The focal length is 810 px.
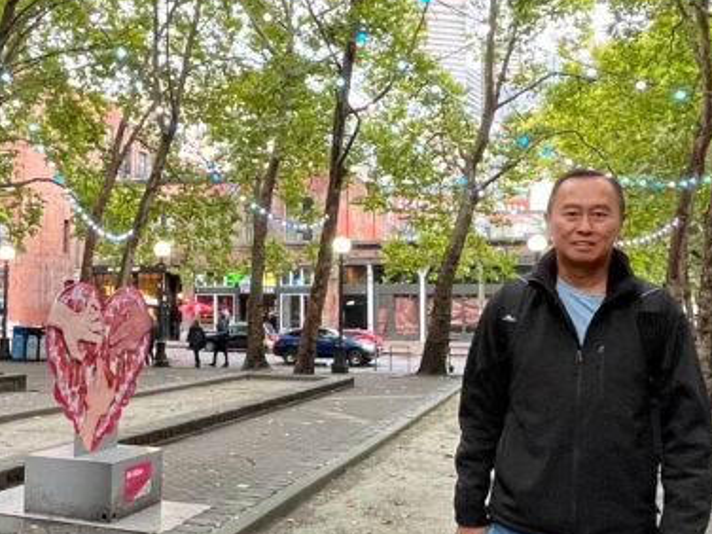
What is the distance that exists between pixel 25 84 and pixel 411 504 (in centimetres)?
1625

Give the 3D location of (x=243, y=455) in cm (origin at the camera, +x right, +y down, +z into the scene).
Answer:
(-128, 208, 881)

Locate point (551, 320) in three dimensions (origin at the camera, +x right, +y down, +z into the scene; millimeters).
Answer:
(583, 166, 2523)

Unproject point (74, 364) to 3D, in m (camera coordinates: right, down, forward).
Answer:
(-2.17, 0.75, 5.99)

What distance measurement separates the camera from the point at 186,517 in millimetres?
5909

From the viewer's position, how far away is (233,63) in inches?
785

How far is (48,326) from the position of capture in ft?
20.2

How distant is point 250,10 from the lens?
60.4ft

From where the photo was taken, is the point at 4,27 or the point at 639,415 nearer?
the point at 639,415

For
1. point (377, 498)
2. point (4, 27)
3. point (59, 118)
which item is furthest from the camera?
point (59, 118)

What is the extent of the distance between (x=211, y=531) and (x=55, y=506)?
4.00 feet

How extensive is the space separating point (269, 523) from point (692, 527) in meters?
4.28

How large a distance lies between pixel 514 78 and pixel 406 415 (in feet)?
38.6

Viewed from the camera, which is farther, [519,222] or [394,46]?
[519,222]

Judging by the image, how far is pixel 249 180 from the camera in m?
22.7

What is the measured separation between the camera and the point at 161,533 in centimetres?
549

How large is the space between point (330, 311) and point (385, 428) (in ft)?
126

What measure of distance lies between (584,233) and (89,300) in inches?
179

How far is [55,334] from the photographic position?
6.14 meters

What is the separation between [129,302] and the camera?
6.23 metres

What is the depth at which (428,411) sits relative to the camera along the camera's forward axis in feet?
45.3

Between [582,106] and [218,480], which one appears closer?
[218,480]

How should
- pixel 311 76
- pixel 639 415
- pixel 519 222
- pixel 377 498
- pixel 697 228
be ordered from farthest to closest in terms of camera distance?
1. pixel 519 222
2. pixel 697 228
3. pixel 311 76
4. pixel 377 498
5. pixel 639 415
